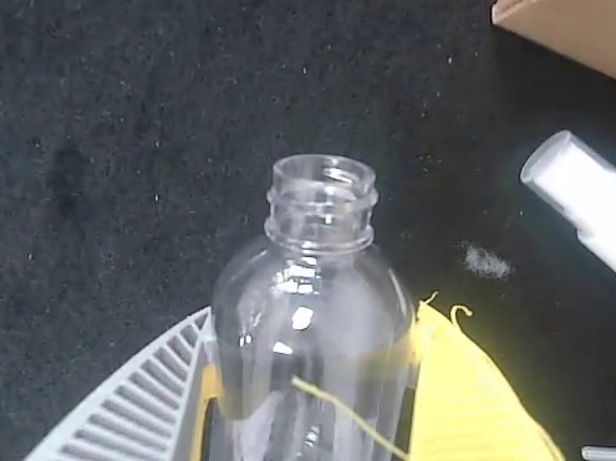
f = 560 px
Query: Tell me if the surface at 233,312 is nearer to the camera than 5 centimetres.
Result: No.
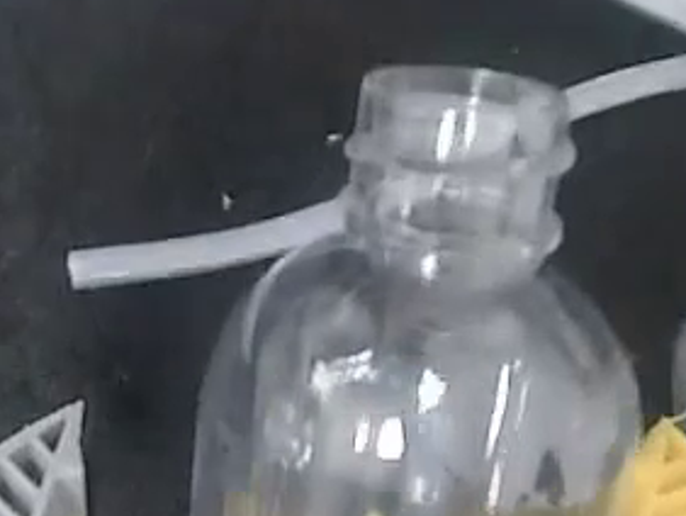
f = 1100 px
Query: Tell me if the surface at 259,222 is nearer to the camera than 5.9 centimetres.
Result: No.
